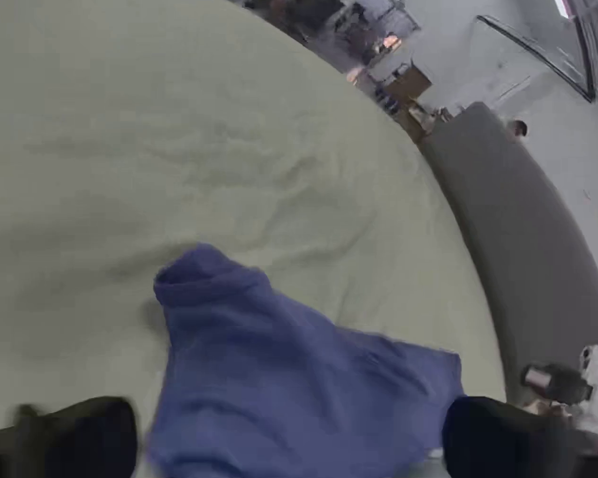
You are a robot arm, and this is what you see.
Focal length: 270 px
1. Quick one: depth of the point at (400, 310) (cm)? Round it. Answer in a sentence.
The camera is 43 centimeters from the point at (400, 310).
2. depth of the point at (344, 34)
(in cm) Round it. Tell me briefly.
Close to 580 centimeters.
3. Distance of the point at (88, 96) from the lens (cm)? Round it. Tell me briefly.
Maybe 23 centimeters.
4. What is the direct line distance between the point at (304, 134) and the point at (400, 310) (cm)? Round it. Answer in a sentence.
My estimate is 38 centimeters.
5. Say which is nearer to the lens: the point at (437, 163) or the point at (151, 286). Answer in a sentence.
It's the point at (151, 286).
6. In terms of distance from the camera, does the point at (304, 134) exceed the point at (83, 261)? Reply YES or NO.
YES
7. How long would a straight line from the point at (83, 261) to the point at (437, 163) be (cm)? Round it. Answer in a sentence.
It comes to 157 centimeters.
